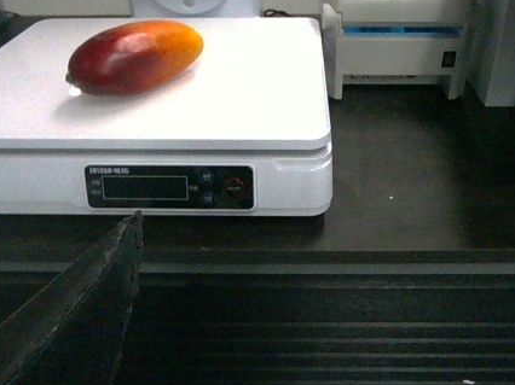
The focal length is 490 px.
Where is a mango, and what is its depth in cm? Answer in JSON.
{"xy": [134, 56], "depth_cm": 40.0}
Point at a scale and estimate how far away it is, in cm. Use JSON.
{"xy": [92, 158], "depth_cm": 37.6}
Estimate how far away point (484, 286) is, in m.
0.41
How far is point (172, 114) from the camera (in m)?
0.40
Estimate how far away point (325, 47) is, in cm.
59.1
